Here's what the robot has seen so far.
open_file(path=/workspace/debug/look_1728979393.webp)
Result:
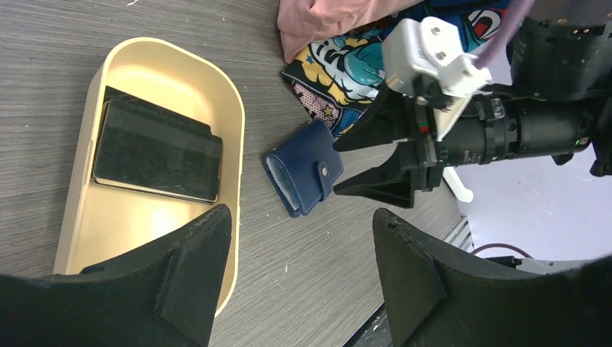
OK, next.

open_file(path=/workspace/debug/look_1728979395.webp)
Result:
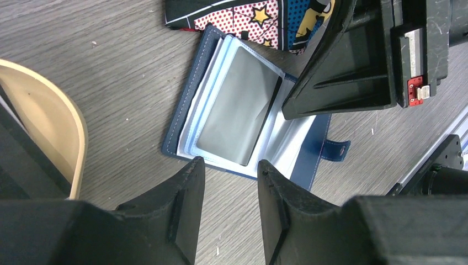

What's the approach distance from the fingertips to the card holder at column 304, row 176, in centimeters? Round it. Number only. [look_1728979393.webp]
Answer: 13
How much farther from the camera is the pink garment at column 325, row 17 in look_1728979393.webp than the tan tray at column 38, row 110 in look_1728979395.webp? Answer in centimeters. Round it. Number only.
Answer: 15
